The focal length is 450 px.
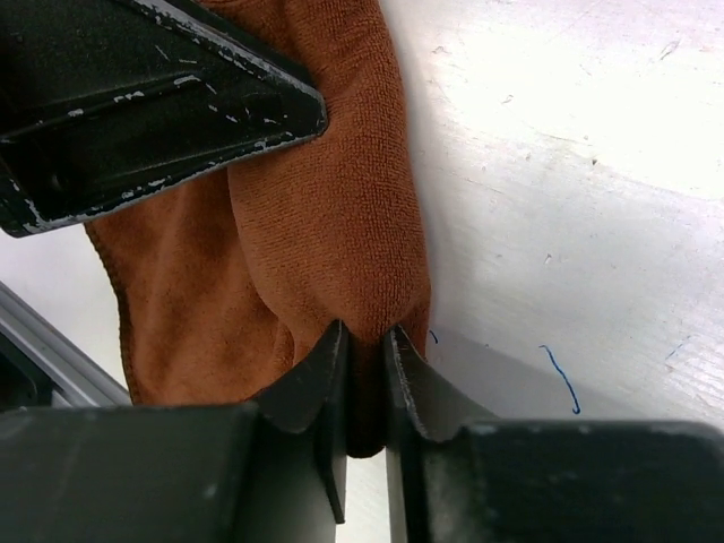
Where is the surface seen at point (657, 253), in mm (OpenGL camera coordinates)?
(80, 7, -123)

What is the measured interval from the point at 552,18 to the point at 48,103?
5.35 inches

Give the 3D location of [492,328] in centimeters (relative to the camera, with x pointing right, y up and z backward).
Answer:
(4.1, -1.7, -15.0)

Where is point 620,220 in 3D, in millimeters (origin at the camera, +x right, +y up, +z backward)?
(71, 17, -126)

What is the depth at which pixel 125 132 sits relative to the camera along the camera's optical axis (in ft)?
0.373

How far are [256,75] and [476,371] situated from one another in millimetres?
116

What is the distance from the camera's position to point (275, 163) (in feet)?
0.461

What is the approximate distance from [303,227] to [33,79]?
0.245 feet

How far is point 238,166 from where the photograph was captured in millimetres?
148

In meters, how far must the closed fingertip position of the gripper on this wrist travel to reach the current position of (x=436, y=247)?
0.038

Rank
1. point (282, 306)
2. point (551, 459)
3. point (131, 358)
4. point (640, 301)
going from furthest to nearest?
1. point (131, 358)
2. point (282, 306)
3. point (640, 301)
4. point (551, 459)

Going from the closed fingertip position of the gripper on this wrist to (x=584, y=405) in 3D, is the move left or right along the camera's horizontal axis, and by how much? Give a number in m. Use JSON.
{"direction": "right", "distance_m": 0.068}

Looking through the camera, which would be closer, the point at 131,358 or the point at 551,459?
the point at 551,459

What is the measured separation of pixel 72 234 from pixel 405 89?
23.9 cm

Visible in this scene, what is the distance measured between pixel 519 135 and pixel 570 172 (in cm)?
1.9

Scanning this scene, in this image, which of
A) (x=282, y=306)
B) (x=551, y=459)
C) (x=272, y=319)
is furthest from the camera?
(x=272, y=319)

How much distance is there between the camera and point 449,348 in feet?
0.524

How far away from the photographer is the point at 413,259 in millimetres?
139

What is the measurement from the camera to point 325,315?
141 mm

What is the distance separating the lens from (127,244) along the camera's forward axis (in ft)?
0.687

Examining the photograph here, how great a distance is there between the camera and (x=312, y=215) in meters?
0.137

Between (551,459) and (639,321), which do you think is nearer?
(551,459)

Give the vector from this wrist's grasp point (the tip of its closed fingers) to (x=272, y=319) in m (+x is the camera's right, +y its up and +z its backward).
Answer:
(-0.038, 0.002, -0.028)

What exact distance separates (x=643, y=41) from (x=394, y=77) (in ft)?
0.230

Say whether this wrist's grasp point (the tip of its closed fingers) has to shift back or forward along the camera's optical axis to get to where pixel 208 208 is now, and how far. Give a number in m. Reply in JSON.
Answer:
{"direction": "forward", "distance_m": 0.030}

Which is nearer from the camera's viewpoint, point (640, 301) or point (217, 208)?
point (640, 301)

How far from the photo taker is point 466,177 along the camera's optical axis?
14.7 centimetres
